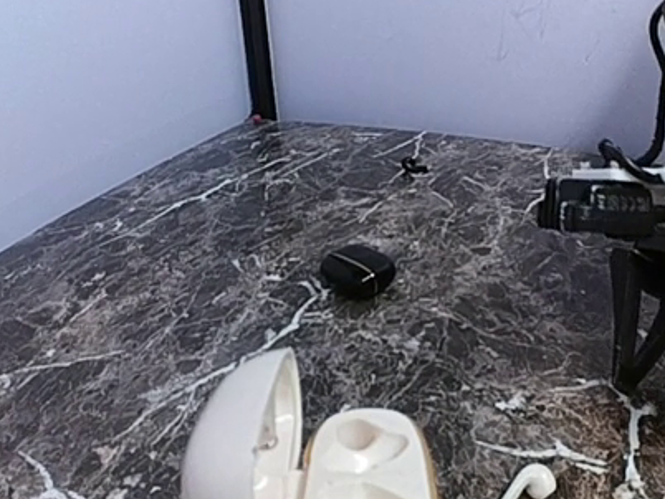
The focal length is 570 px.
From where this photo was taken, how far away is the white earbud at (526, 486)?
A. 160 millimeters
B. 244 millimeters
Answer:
B
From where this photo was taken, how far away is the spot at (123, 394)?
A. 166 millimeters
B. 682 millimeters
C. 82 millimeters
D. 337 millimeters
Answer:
D
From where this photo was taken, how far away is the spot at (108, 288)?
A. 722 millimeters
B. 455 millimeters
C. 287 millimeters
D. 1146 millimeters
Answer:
B
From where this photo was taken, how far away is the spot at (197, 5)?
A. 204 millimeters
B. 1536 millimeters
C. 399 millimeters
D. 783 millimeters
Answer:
D
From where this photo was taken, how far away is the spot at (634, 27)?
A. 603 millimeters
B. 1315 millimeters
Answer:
A
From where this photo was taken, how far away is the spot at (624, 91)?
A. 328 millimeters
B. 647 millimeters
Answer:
B
